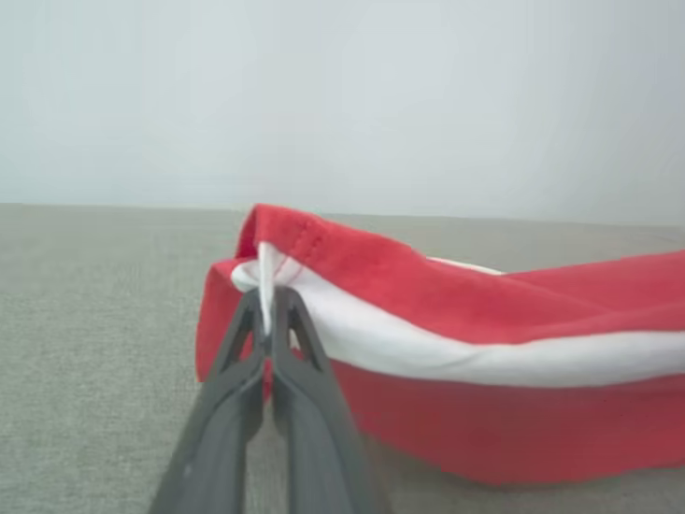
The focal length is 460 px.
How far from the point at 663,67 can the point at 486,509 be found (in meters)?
0.737

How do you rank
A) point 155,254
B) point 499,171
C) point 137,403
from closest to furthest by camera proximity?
point 137,403 < point 155,254 < point 499,171

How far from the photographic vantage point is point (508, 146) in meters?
0.691

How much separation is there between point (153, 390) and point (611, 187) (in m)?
0.784

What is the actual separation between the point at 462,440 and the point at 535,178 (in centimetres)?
62.7

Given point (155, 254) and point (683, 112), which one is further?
point (683, 112)

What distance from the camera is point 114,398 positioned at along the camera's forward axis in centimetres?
19.7

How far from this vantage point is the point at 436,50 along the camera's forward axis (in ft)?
1.962

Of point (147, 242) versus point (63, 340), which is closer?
point (63, 340)

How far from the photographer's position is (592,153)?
29.13 inches

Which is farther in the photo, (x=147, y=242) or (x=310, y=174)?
(x=310, y=174)

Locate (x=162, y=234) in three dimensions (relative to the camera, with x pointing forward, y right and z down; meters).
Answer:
(0.350, -0.145, -0.019)

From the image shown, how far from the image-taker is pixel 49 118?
0.484 meters

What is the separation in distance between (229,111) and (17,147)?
25.7 centimetres

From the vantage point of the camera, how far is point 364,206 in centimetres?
66.2

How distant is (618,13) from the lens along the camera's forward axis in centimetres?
65.0

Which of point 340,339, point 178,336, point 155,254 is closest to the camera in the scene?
point 340,339

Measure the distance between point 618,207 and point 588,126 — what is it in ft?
0.548

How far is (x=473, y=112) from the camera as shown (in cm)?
65.0

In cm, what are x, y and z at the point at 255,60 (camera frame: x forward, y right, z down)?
(53.4, -10.2, -23.0)

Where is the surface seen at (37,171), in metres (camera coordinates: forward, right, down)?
(0.502, -0.368, -0.107)

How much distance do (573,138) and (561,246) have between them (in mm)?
308

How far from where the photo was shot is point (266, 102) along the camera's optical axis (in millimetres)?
558
